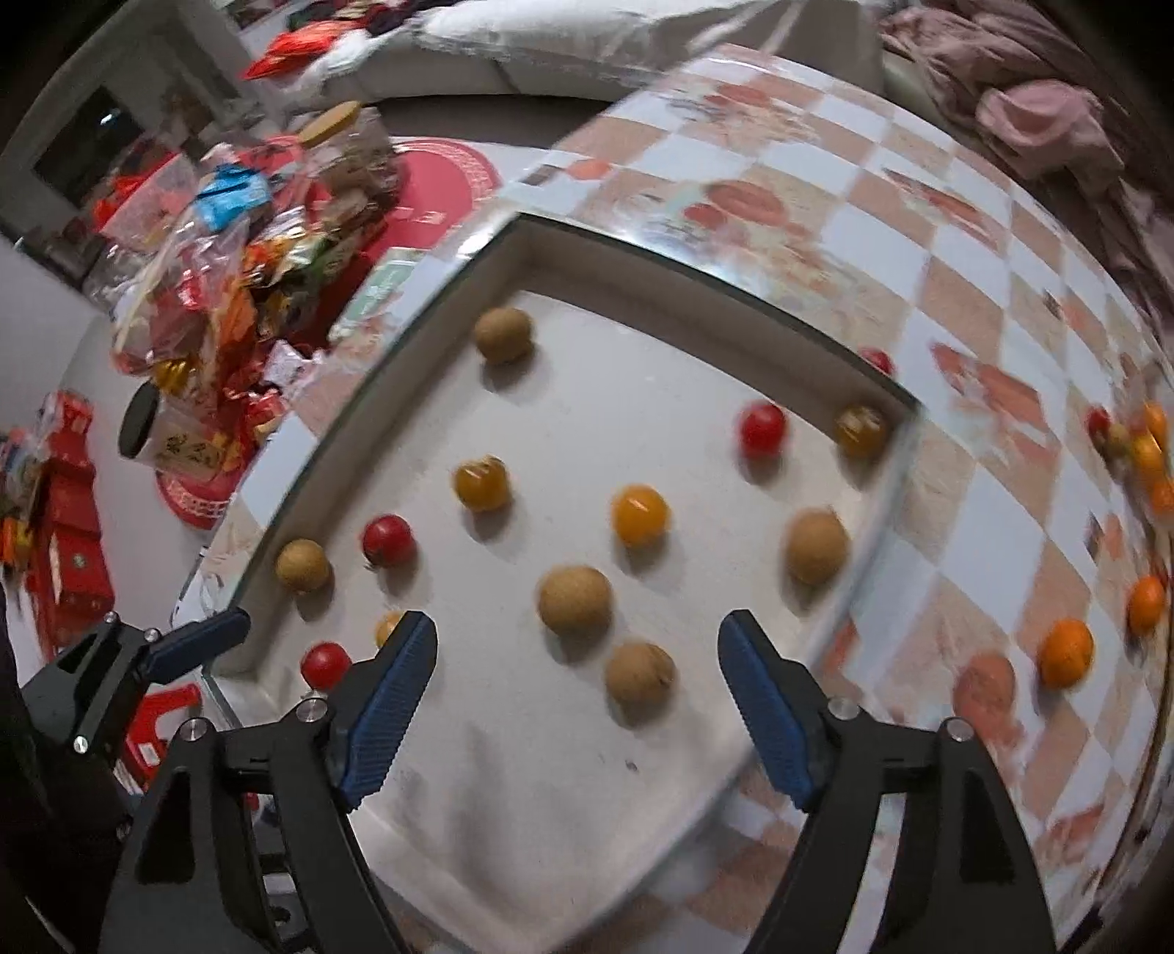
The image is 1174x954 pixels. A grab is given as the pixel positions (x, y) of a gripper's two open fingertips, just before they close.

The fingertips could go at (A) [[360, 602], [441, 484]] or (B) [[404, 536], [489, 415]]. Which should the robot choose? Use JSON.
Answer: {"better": "A", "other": "finger_hits_object"}

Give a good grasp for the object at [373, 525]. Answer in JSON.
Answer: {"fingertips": [[385, 592], [413, 498]]}

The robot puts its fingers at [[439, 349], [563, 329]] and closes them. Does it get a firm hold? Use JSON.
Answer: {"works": false, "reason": "blocked"}

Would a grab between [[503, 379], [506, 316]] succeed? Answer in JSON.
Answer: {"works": true}

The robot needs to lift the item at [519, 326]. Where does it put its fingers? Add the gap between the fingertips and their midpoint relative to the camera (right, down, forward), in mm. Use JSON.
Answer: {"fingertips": [[467, 364], [553, 327]], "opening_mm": 44, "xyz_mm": [-31, -73, 201]}

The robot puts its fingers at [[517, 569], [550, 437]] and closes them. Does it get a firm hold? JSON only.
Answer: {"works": false, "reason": "misses"}

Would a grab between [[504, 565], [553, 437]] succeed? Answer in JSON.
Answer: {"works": false, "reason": "slips"}

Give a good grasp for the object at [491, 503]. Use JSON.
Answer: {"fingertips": [[459, 533], [525, 449]]}

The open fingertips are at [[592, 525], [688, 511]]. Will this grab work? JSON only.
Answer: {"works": true}

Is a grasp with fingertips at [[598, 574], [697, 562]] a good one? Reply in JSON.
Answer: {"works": false, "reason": "slips"}

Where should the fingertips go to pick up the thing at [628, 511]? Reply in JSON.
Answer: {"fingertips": [[586, 525], [696, 515]]}

